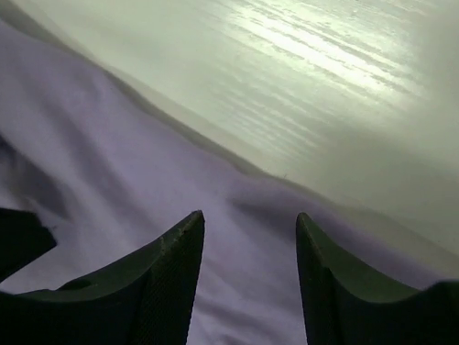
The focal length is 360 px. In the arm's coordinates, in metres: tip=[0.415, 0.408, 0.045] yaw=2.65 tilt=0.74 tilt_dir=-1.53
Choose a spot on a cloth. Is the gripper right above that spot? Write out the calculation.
Cloth: pixel (62, 149)
Going straight down, the gripper lands at: (272, 202)
Gap right in the image ~ -0.128 m
Gap up in the image ~ 0.018 m
Image right, in the arm's axes = (cos(yaw), sin(yaw)) = (cos(2.65), sin(2.65)) = (-0.882, 0.472)
Image up, in the arm's axes = (-sin(yaw), cos(yaw)) = (-0.472, -0.882)
Move = gap right * image right + gap up * image up = -0.128 * (-0.882, 0.472) + 0.018 * (-0.472, -0.882) = (0.104, -0.076) m
Target = tip + move = (0.415, 0.408) + (0.104, -0.076) = (0.519, 0.332) m
Distance to move = sqrt(0.104**2 + (-0.076)**2) = 0.129 m
Lined up (within 0.02 m)? 0.129 >= 0.02, so no
